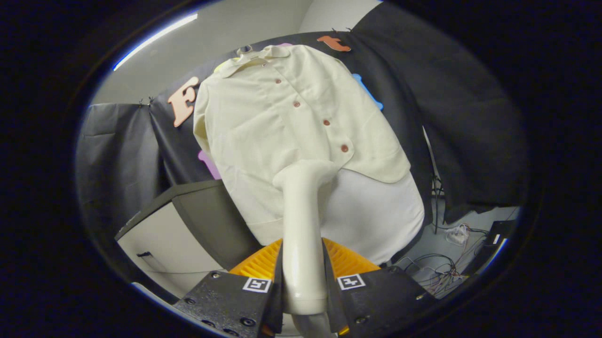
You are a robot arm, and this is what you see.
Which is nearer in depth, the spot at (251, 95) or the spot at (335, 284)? spot at (335, 284)
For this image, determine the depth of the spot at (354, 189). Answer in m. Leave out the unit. 0.293
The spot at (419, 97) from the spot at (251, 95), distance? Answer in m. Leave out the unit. 0.903
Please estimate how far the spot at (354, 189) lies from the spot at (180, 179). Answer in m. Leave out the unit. 0.853
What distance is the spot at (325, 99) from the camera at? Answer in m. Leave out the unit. 0.312
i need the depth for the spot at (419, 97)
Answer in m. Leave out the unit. 0.591
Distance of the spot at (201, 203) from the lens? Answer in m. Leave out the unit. 0.205
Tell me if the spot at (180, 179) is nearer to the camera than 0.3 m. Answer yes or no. no
